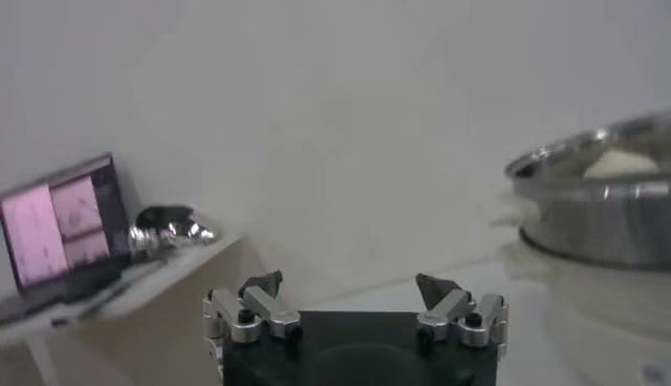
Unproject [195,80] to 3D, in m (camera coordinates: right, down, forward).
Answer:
(-0.301, -0.242, 0.731)

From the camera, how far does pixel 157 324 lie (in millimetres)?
847

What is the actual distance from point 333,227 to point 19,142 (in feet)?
2.61

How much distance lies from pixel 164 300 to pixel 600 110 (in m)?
1.00

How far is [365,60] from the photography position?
665mm

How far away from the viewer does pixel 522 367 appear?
1.307 feet

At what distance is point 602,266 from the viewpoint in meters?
0.27

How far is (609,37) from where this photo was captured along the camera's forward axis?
23.26 inches

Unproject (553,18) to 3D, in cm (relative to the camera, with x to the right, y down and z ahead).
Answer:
(38.0, -30.9, 60.1)

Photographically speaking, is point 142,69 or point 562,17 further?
point 142,69

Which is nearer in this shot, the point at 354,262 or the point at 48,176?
the point at 354,262

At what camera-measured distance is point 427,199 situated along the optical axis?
2.245 feet

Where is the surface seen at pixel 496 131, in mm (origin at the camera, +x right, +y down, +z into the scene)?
(299, -117, 644)

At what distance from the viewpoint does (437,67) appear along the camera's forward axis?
645 mm

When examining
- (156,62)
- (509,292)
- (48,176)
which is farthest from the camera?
(48,176)

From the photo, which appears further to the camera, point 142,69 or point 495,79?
point 142,69

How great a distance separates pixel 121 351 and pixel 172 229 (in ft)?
1.48

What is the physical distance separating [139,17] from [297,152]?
1.468 ft

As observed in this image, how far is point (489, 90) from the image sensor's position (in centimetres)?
63.6

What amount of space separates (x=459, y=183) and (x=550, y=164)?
24.9 cm

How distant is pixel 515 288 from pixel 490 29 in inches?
17.92

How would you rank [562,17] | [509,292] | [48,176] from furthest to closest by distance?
[48,176] > [562,17] > [509,292]

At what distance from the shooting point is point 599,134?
0.42 meters
